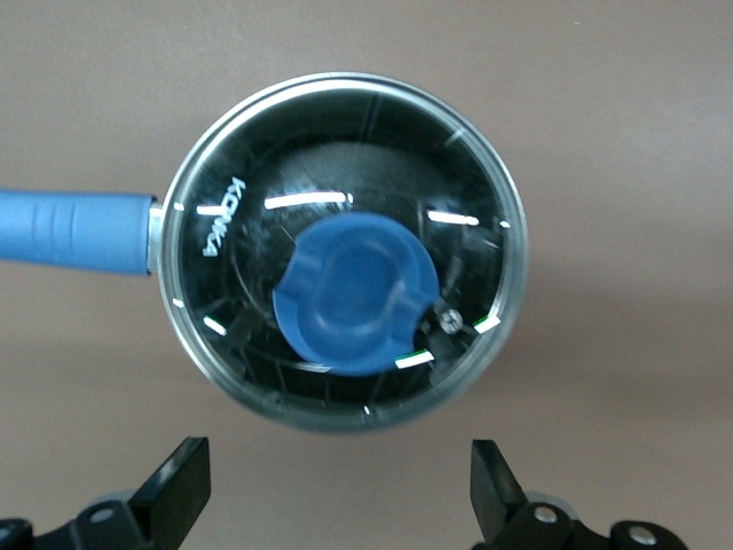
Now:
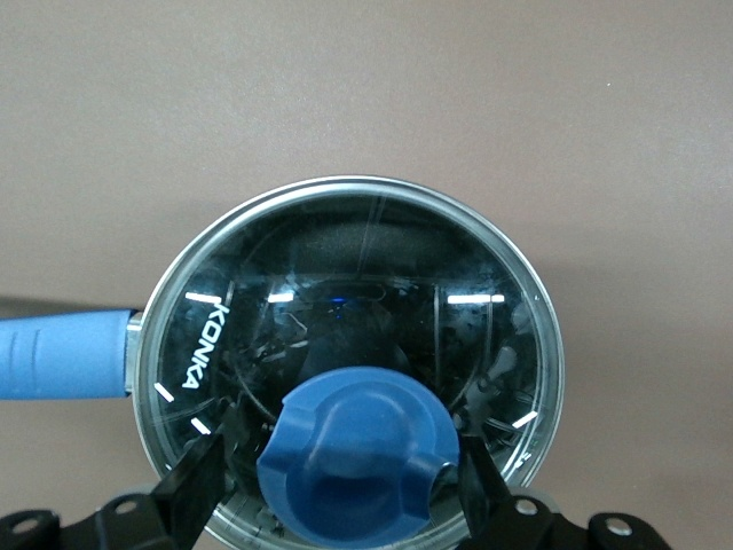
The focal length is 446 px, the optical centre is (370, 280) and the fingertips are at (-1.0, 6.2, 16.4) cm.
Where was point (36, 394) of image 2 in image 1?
[72, 262]
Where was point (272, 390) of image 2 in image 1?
[281, 255]
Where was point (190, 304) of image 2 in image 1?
[209, 185]
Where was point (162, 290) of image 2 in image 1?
[183, 172]
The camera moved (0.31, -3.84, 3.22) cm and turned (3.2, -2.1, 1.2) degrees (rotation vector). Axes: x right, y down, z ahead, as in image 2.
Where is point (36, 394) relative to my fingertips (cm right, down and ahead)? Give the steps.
In image 1: (72, 262)
Lens distortion: small
Without the rotation = (72, 262) rotated by (-3.2, 2.1, -1.2) degrees = (95, 293)
Disparity in y = 293 - 394 = -101 px
Pixels from centre = 293 - 280 = 13 px
Depth = (focal length * move down - pixels from centre * move ahead) / disparity = (446 * (-3.84) - 13 * 3.22) / (-101) = (-1712.64 - 41.86) / (-101) = -1754.5 / (-101) = 17.4 cm
Right of the camera ~ -13.2 cm
Down from the camera ~ 4.5 cm
From the fingertips = (right, down, depth) - fingertips = (-13.2, 4.5, 17.4) - (-1.0, 6.2, 16.4) = (-12.2, -1.7, 1.0) cm
Between the fingers? no
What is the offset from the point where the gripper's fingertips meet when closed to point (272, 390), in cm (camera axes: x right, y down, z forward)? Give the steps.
In image 1: (281, 255)
Lens distortion: small
Without the rotation = (281, 255) rotated by (-3.2, 2.1, -1.2) degrees = (298, 282)
Disparity in y = 282 - 390 = -108 px
Pixels from centre = 282 - 280 = 2 px
Depth = (focal length * move down - pixels from centre * move ahead) / disparity = (446 * (-3.84) - 2 * 3.22) / (-108) = (-1712.64 - 6.44) / (-108) = -1719.08 / (-108) = 15.9 cm
Right of the camera = (x - centre x) * depth / focal length = (272 - 370) * 15.9 / 446 = -3.5 cm
Down from the camera = (y - centre y) * depth / focal length = (390 - 280) * 15.9 / 446 = 3.9 cm
From the fingertips = (right, down, depth) - fingertips = (-3.5, 3.9, 15.9) - (-1.0, 6.2, 16.4) = (-2.5, -2.3, -0.5) cm
Between the fingers? no
